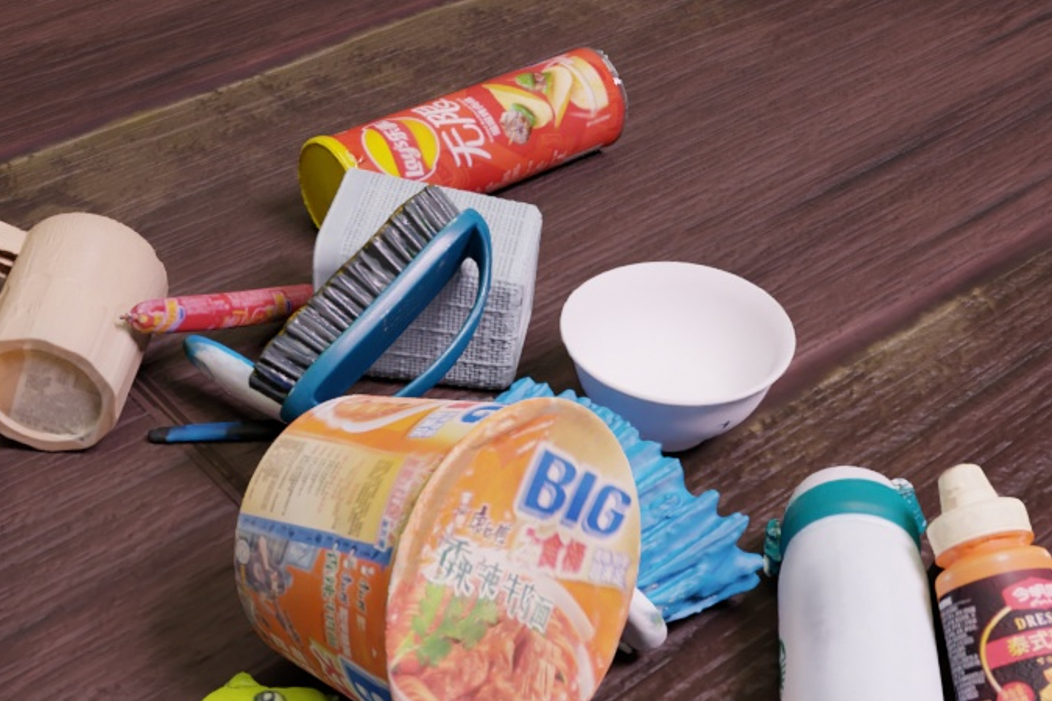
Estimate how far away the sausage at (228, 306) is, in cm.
78.3
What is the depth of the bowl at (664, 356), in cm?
74.4
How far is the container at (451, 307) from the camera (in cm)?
78.9
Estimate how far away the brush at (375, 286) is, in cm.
69.3
